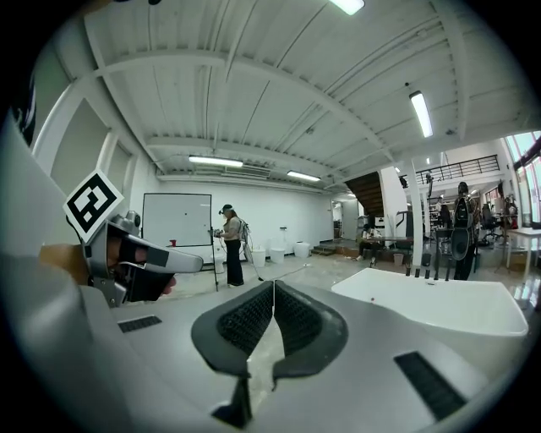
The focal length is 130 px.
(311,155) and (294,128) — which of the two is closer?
(294,128)

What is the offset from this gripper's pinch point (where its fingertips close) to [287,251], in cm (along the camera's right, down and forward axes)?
(47.7, 117.7, 431.0)

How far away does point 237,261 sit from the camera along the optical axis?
218.9 centimetres

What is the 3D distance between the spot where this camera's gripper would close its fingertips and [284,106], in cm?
232.1

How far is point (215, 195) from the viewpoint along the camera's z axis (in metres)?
3.532

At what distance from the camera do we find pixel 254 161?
10.626 ft

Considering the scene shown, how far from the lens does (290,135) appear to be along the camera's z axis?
2338mm

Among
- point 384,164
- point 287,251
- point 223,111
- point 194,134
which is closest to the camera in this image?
point 223,111

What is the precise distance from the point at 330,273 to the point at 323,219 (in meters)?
2.913

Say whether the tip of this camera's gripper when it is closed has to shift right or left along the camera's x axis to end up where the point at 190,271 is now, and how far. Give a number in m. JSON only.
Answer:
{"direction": "left", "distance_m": 0.097}

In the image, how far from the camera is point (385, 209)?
10.045 feet

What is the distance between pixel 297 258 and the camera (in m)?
4.155

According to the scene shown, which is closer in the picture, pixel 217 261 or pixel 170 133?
pixel 170 133

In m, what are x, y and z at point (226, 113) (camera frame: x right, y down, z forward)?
(-0.764, -1.659, 1.664)

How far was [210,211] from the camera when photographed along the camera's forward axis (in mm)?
2223

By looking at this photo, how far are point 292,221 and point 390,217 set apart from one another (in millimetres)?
3139

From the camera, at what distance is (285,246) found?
4.376m

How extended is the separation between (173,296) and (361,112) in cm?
449.5

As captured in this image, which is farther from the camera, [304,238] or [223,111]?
[304,238]

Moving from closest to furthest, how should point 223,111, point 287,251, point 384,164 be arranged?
point 223,111 < point 384,164 < point 287,251

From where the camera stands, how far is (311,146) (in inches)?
107.19

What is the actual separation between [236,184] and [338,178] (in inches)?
141.28

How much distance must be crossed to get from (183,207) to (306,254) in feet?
12.501

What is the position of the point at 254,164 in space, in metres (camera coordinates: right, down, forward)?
(-0.541, -1.444, 3.363)

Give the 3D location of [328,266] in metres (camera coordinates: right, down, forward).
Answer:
(1.422, 1.322, 3.114)

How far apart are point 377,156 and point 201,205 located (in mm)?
4510

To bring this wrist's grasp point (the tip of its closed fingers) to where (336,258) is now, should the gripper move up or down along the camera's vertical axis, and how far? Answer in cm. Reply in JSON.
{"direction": "down", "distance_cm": 128.3}
